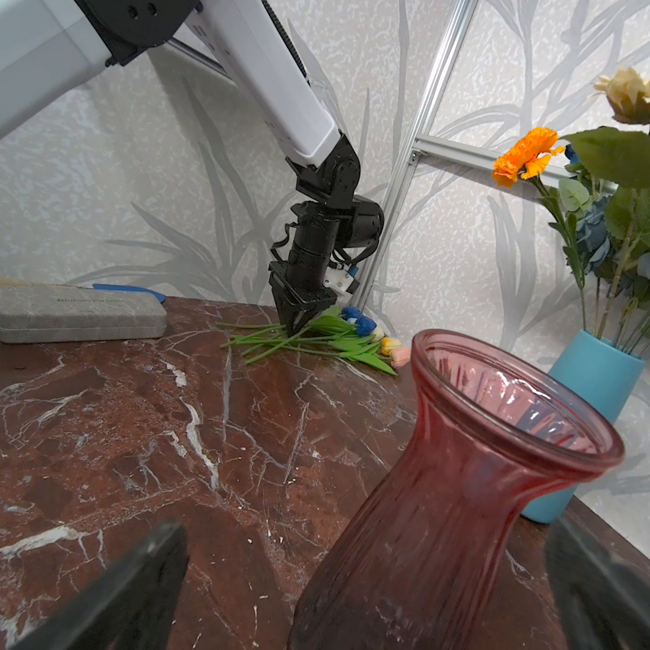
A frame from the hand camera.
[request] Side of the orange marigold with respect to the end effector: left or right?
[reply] Hmm, right.
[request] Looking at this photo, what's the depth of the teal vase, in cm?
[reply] It's about 39.7 centimetres away.
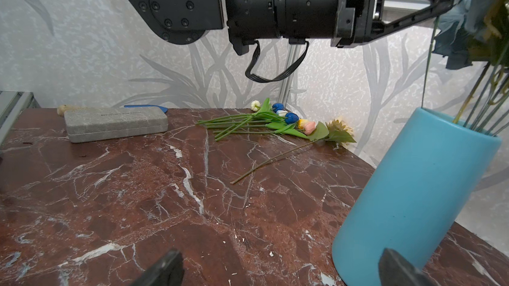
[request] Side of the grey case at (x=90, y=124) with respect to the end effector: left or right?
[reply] Hmm, left.
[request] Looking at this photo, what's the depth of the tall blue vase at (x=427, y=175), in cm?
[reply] It's about 19.0 centimetres away.
